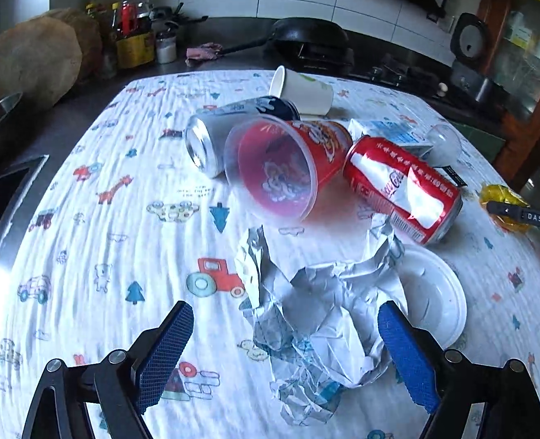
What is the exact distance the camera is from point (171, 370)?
0.259 feet

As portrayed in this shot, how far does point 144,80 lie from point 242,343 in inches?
23.11

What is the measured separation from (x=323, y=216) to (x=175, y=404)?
194 mm

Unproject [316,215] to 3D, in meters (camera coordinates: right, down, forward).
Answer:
(0.043, -0.004, 0.229)

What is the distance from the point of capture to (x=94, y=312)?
149 mm

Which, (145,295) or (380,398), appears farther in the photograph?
(145,295)

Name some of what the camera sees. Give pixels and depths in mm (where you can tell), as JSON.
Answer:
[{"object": "silver can", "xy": [207, 142], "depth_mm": 209}, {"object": "red plastic cup", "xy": [281, 167]}, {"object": "crumpled foil wrapper", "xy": [318, 311], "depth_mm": 130}, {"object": "red cola can", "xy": [404, 187], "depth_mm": 191}, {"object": "white lid", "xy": [435, 294], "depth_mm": 174}]

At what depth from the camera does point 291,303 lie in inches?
4.76

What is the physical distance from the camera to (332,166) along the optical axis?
202 mm

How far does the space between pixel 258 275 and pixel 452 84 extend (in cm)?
132.1

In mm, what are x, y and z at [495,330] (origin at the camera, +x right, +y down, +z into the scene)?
(215, 104, 152)

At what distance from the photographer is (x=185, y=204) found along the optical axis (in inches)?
8.88

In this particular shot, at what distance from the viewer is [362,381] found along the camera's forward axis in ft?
0.340

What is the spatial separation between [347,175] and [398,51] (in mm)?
1212

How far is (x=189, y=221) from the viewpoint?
21.3 centimetres

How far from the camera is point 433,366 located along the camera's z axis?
0.185 ft

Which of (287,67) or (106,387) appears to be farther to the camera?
(287,67)

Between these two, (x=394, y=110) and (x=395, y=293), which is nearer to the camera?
(x=395, y=293)
